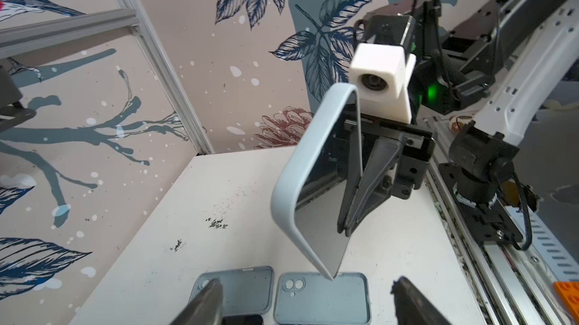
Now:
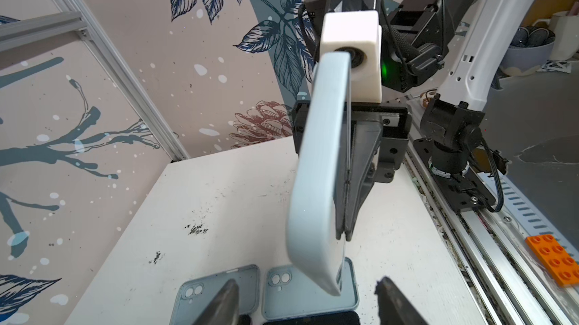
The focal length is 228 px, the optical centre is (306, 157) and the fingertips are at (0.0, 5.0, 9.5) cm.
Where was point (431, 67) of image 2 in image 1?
[477, 94]
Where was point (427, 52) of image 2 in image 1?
[474, 80]
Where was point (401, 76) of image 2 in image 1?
[444, 99]
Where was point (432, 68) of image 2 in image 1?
[477, 95]
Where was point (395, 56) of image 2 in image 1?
[441, 79]
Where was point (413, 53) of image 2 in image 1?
[460, 79]
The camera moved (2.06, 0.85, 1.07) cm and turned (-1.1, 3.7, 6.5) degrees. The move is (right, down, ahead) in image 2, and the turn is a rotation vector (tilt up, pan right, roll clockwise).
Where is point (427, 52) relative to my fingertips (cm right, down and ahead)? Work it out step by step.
Match in image 1: (474, 80)
Lens distortion: small, but non-square pixels can throw off triangulation
Estimated depth ≈ 25.3 cm
Right of the camera ≈ 13.4 cm
Down from the camera ≈ -10.9 cm
From the fingertips = (right, down, depth) − fingertips = (13.4, -10.9, 25.3) − (0.0, 5.0, 9.5) = (13.4, -15.9, 15.8) cm
Between the fingers? no
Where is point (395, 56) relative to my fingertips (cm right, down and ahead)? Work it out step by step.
Match in image 1: (441, 79)
Lens distortion: small, but non-square pixels can throw off triangulation
Estimated depth ≈ 24.5 cm
Right of the camera ≈ 9.5 cm
Down from the camera ≈ -10.3 cm
From the fingertips = (right, down, depth) − fingertips = (9.5, -10.3, 24.5) − (0.0, 5.0, 9.5) = (9.5, -15.3, 15.0) cm
Between the fingers? no
